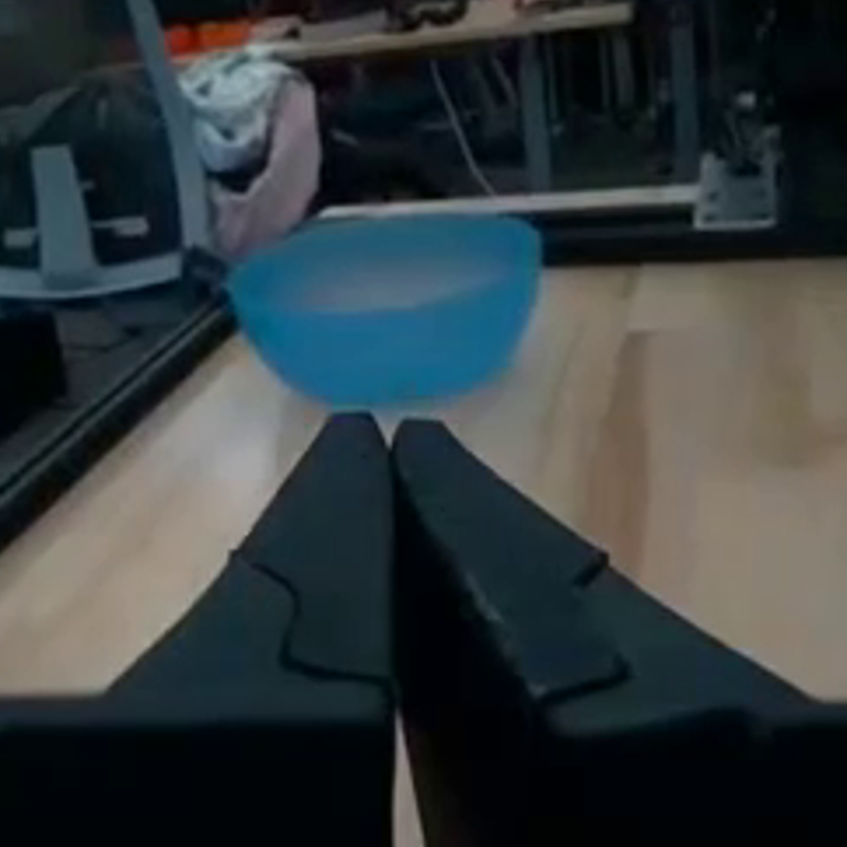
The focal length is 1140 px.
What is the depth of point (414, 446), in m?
0.100
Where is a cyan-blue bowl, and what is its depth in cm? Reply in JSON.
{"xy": [425, 334], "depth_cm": 55.7}
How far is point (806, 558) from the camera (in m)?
0.411
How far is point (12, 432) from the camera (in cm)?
274.4
